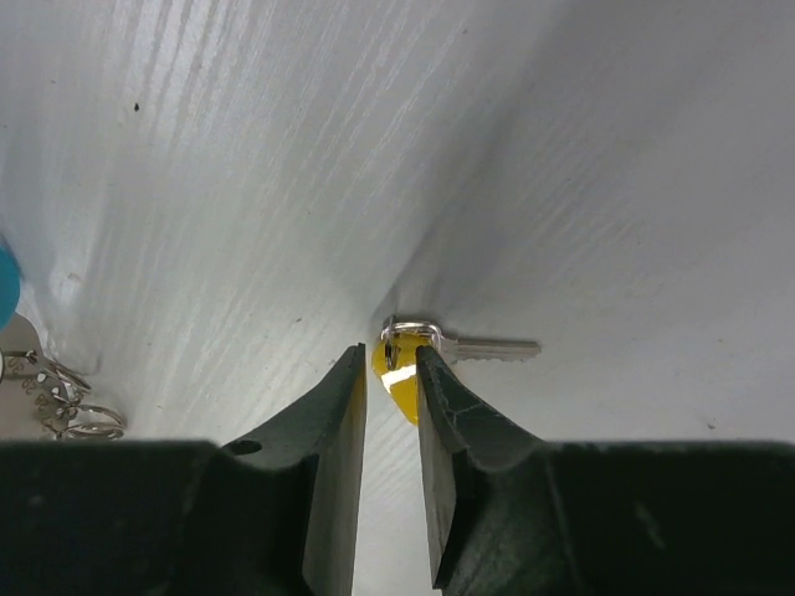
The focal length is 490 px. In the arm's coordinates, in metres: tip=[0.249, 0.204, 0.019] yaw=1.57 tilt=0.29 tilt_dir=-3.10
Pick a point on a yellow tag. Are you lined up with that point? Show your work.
Yellow tag: at (399, 381)
Going straight down, the gripper lands at: (391, 342)
Offset right in the picture ≈ 0.002 m
Offset up in the picture ≈ -0.015 m
Picture right, in the arm's axes = (cos(yaw), sin(yaw)) = (cos(1.57), sin(1.57)) = (0.001, 1.000)
Picture up, in the arm's axes = (-sin(yaw), cos(yaw)) = (-1.000, 0.001)
Move = offset right · picture right + offset up · picture up = 0.002 · (0.001, 1.000) + (-0.015) · (-1.000, 0.001) = (0.015, 0.002) m
Target = tip + move = (0.249, 0.204) + (0.015, 0.002) = (0.264, 0.206) m
Length of the move = √(0.015² + 0.002²) = 0.015 m
Lined up (within 0.02 m)? 0.015 < 0.02, so yes
